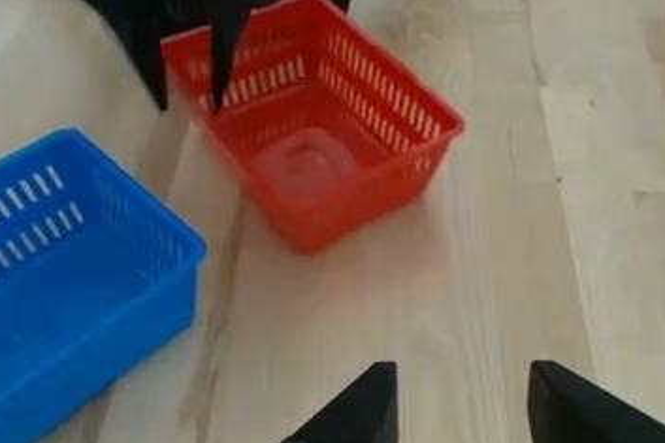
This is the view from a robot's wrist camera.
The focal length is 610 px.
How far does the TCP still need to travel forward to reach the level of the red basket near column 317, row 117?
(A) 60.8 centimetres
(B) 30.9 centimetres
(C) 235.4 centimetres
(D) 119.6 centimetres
B

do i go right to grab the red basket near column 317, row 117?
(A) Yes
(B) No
B

